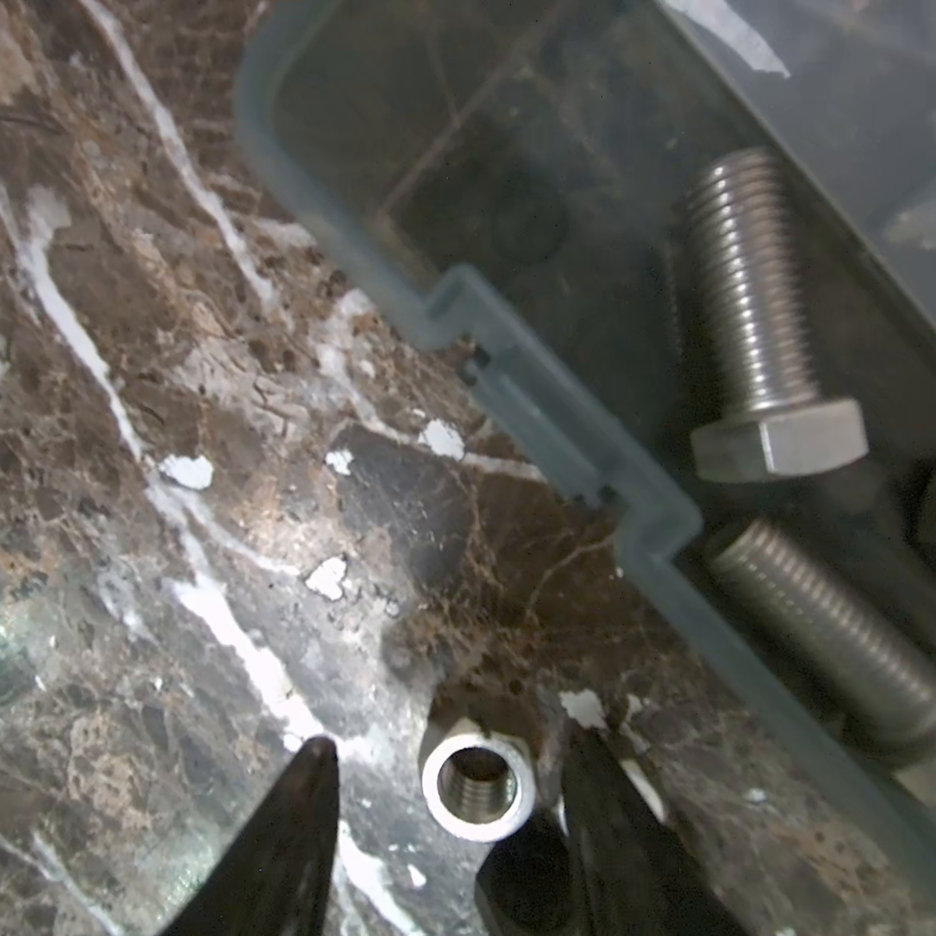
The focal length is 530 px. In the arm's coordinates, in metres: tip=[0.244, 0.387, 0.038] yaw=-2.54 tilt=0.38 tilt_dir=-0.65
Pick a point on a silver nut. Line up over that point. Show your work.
Silver nut: at (478, 790)
Where the gripper would land: (460, 688)
Offset right in the image ≈ 0.004 m
Offset up in the image ≈ -0.020 m
Image right, in the arm's axes = (cos(yaw), sin(yaw)) = (cos(-2.54), sin(-2.54)) = (-0.824, -0.566)
Image up, in the arm's axes = (-sin(yaw), cos(yaw)) = (0.566, -0.824)
Move = offset right * image right + offset up * image up = 0.004 * (-0.824, -0.566) + (-0.020) * (0.566, -0.824) = (-0.015, 0.014) m
New position = tip + move = (0.244, 0.387) + (-0.015, 0.014) = (0.229, 0.401) m
Distance to move = sqrt((-0.015)^2 + 0.014^2) = 0.021 m
Already lined up (within 0.02 m)? 0.021 >= 0.02, so no
